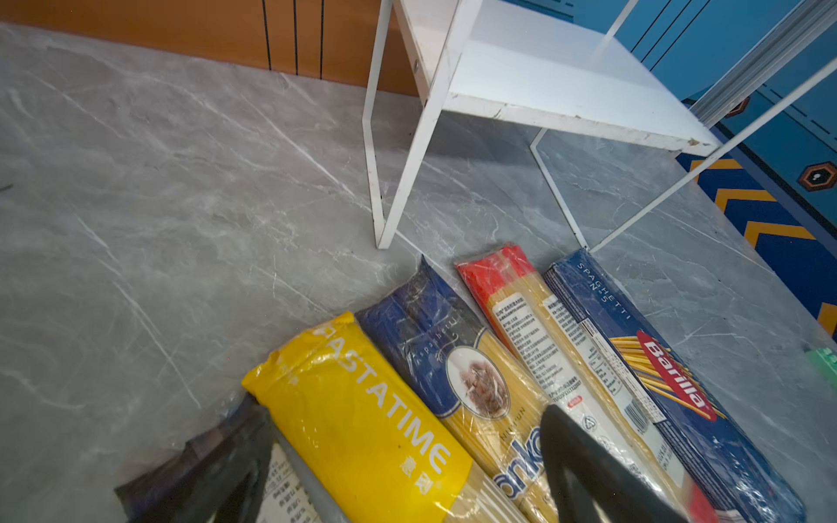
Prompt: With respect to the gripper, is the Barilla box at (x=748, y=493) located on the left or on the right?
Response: right

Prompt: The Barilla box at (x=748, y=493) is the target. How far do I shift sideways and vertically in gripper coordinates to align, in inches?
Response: 10.7 inches to the right / 6.9 inches down

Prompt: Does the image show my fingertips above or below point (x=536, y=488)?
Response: above

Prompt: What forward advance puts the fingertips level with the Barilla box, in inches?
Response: 2.6 inches

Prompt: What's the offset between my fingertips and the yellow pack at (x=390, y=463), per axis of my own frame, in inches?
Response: 0.4 inches to the left / 4.4 inches down / 2.1 inches forward

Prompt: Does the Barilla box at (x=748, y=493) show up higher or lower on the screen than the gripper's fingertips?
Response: lower

